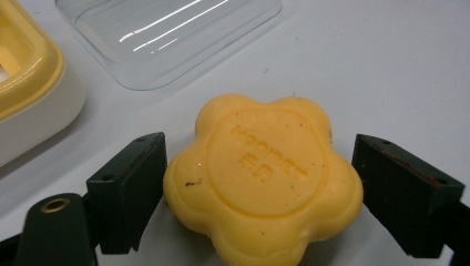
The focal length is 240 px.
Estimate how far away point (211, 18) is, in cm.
16.4
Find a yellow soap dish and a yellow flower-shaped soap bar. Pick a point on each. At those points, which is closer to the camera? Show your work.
Yellow soap dish: pixel (41, 95), depth: about 9.3 cm
Yellow flower-shaped soap bar: pixel (263, 187), depth: about 7.0 cm
Compare the depths: 7.0 < 9.3
Closer: yellow flower-shaped soap bar
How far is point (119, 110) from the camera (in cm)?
12.6
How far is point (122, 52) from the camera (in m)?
0.147
